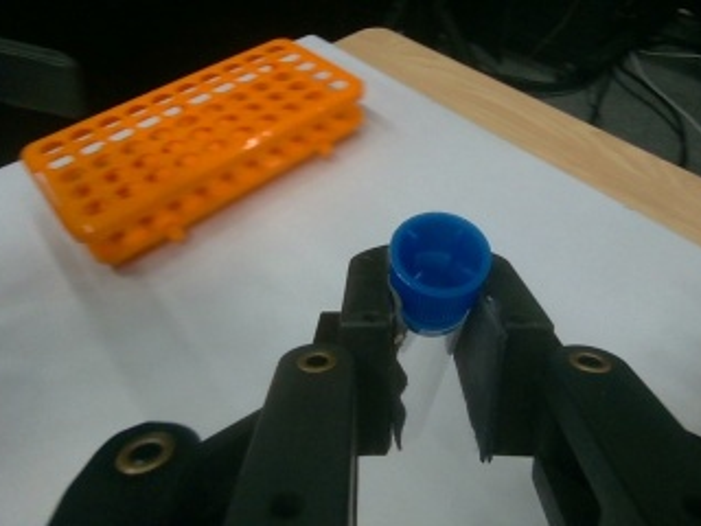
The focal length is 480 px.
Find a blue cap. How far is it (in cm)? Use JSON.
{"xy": [441, 268], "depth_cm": 8.0}
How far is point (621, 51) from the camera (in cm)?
158.1
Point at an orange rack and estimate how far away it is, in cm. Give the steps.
Location: (200, 141)
Edge pixels: (56, 212), (360, 82)
Span in pixels = sqrt((360 - 56)**2 + (212 - 82)**2) = 331 px
Real span ~ 23.9 cm
Distance from the camera = focal length * real span / span in pixels = 480 * 23.9 / 331 = 34.7 cm
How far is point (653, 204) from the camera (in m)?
0.377
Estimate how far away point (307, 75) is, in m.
0.400
